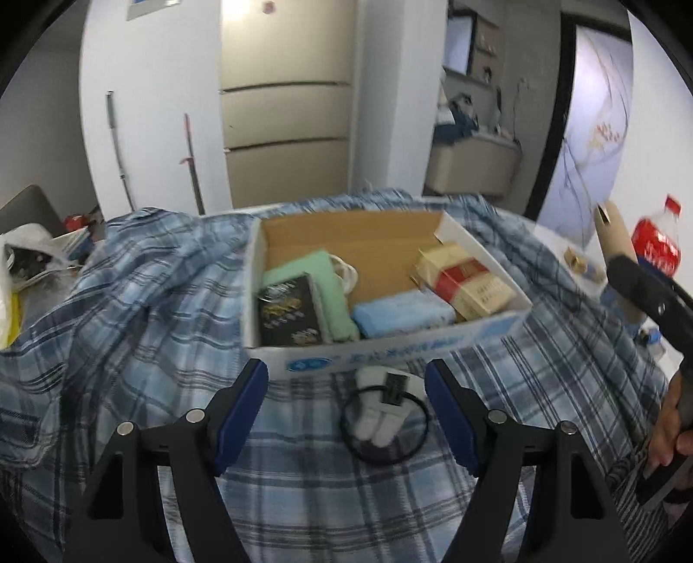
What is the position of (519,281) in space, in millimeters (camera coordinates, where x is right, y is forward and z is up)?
(219, 288, 13)

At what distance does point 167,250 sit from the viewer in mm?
285

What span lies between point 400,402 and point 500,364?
0.371 ft

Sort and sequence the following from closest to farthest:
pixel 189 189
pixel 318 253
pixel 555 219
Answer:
pixel 318 253 < pixel 189 189 < pixel 555 219

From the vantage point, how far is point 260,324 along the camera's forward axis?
0.185 metres

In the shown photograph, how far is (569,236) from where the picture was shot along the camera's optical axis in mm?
1386

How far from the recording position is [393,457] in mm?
145

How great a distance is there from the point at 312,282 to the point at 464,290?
124mm

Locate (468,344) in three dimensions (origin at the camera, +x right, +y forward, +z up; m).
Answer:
(0.104, 0.209, -0.045)

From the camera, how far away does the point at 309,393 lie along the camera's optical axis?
0.175 meters

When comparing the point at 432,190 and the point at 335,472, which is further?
the point at 432,190

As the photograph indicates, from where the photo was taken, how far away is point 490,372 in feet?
0.643

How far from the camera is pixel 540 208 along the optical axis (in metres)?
1.568

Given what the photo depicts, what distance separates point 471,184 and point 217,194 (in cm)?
158.5

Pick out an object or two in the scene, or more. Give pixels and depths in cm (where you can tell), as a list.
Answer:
- green folded cloth [318,277]
- blue folded cloth [403,314]: 19.9 cm
- red-and-cream carton [468,282]: 21.3 cm
- blue plaid cloth [143,312]: 19.6 cm
- black cable [385,462]
- white cardboard box [390,351]: 18.1 cm

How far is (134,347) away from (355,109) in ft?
5.600

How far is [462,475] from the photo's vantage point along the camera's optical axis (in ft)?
0.436

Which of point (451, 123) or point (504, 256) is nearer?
point (504, 256)
